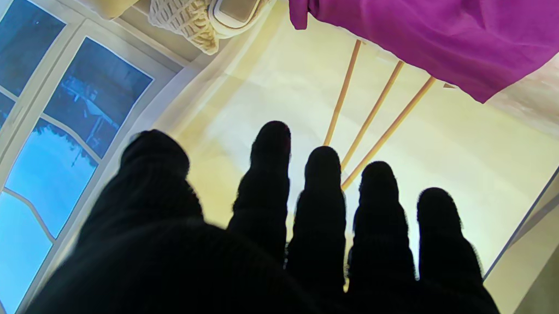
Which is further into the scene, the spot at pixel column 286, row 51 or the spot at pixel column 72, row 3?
The spot at pixel column 72, row 3 sits farther back.

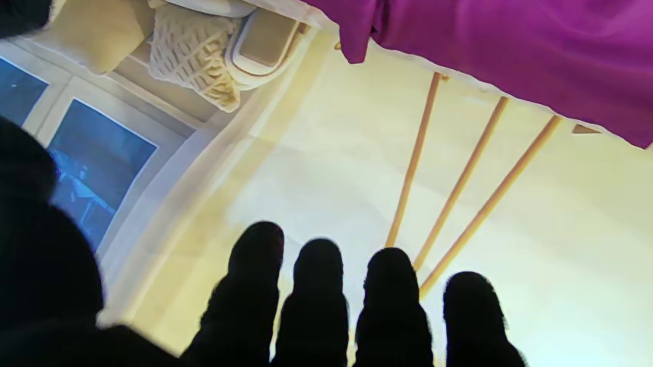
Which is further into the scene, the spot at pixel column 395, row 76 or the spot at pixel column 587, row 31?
The spot at pixel column 395, row 76 sits farther back.

